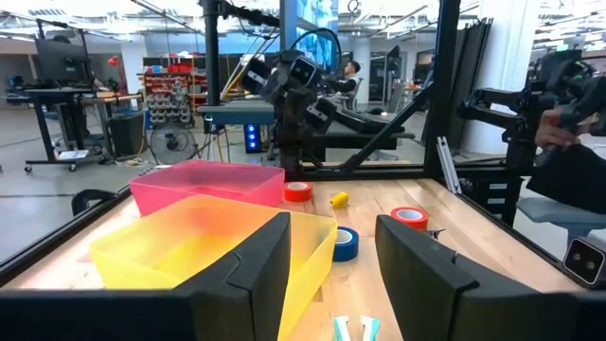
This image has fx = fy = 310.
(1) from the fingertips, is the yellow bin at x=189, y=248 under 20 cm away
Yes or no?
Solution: No.
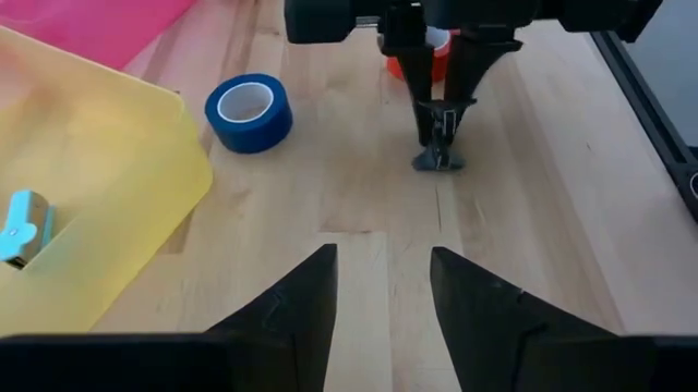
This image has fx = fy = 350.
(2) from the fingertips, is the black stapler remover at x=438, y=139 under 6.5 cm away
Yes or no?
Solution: No.
